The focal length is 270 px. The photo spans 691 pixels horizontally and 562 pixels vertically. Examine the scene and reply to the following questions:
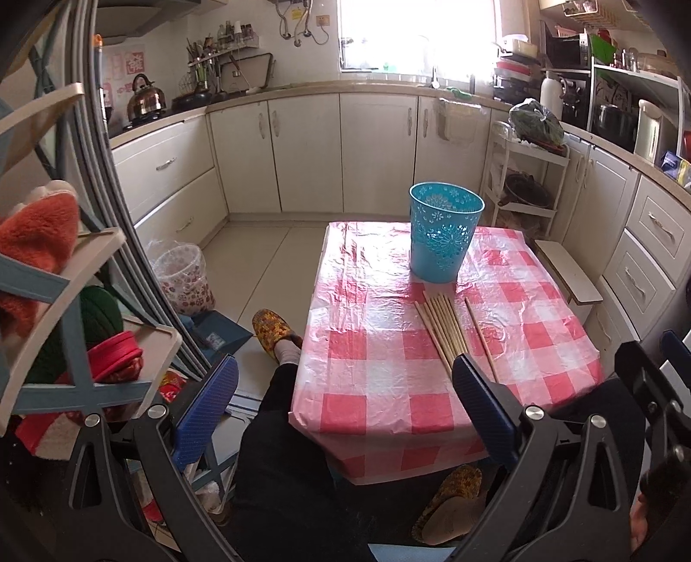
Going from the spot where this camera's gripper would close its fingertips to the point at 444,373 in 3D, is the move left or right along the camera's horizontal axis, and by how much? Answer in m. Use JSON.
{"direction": "right", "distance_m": 0.142}

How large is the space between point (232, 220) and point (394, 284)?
4.695ft

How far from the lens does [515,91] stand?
3.402ft

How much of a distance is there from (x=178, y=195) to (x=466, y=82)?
1.862 meters

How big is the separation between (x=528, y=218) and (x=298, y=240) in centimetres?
122.5

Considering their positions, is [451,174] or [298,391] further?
[451,174]

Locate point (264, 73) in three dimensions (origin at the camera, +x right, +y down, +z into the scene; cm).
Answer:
(-52.2, -136.8, 130.6)

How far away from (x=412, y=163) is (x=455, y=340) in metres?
1.095

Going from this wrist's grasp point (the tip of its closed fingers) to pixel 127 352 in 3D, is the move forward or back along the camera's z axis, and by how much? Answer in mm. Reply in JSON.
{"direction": "forward", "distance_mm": 76}

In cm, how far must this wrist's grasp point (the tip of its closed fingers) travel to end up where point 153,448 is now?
9.8

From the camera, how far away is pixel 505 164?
0.909 meters

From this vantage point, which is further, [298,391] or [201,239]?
[201,239]

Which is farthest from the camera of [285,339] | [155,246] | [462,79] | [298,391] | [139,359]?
[462,79]

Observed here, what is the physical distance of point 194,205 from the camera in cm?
121.1

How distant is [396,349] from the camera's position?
378mm

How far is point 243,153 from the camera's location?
4.220 feet

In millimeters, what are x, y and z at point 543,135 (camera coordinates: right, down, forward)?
(829, -601, 744)

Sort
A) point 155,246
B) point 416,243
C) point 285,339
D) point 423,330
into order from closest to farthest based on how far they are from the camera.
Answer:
point 423,330
point 416,243
point 285,339
point 155,246

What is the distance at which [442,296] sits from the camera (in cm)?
46.0

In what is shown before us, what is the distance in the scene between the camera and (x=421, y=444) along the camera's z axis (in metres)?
0.295

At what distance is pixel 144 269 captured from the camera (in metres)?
0.433

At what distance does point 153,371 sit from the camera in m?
0.253

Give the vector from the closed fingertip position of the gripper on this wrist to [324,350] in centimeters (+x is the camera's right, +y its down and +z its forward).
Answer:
(-2.7, 6.5, 24.5)

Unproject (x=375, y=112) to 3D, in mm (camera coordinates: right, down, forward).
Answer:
(149, -802, 1078)

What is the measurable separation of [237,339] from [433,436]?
789 mm

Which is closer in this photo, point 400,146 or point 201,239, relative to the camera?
point 400,146

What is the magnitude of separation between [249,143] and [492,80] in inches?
63.80
